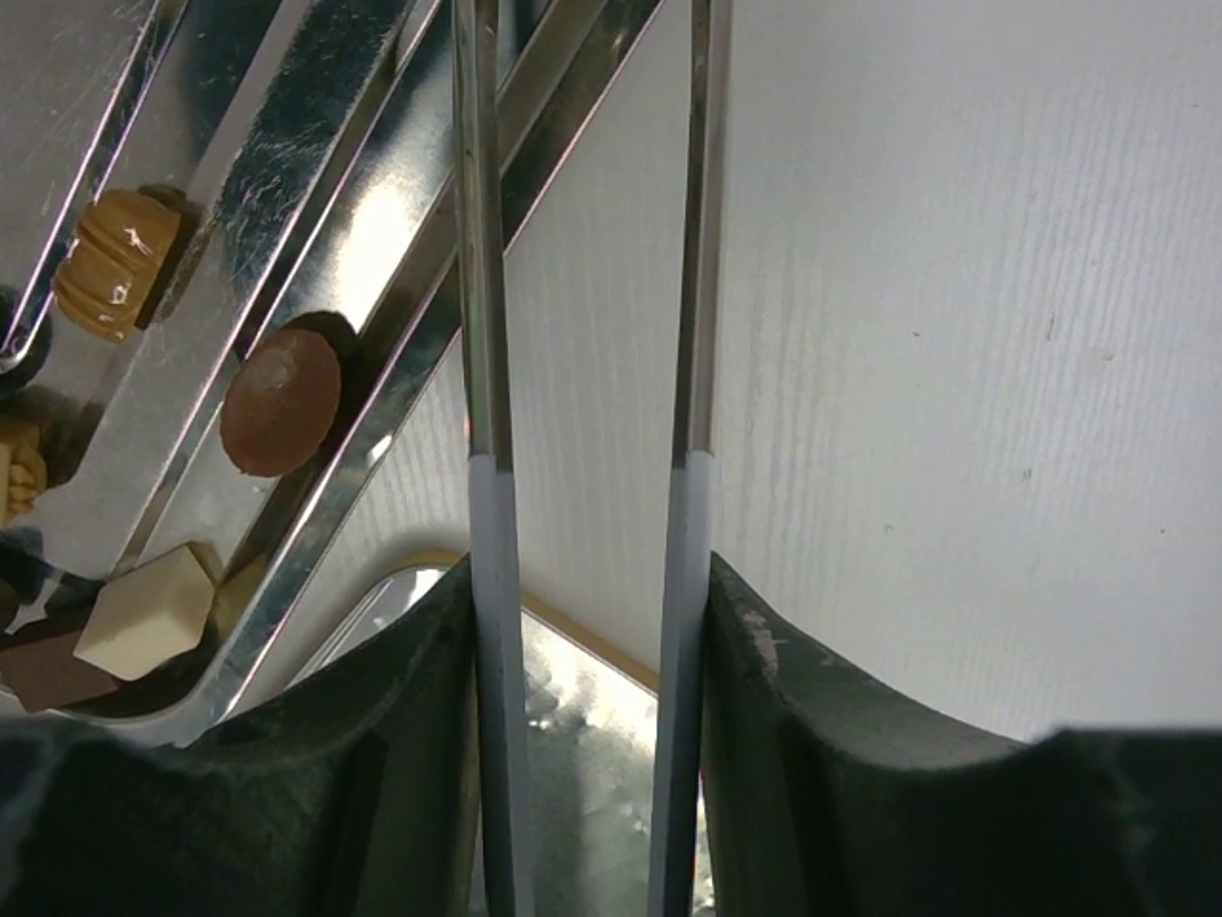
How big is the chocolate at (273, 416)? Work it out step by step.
Real size ~ 3.7 cm
Edge pixels: (239, 468), (326, 338)
Apparent size = sqrt((326 - 239)**2 + (468 - 338)**2) = 156 px
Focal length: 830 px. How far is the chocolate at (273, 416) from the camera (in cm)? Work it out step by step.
Distance from the camera = focal length * real size / apparent size = 830 * 3.7 / 156 = 19.7 cm
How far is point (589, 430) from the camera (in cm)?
22.0
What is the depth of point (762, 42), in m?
0.19
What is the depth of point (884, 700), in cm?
8.4
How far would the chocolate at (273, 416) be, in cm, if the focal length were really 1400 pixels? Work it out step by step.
Distance from the camera = focal length * real size / apparent size = 1400 * 3.7 / 156 = 33.2 cm
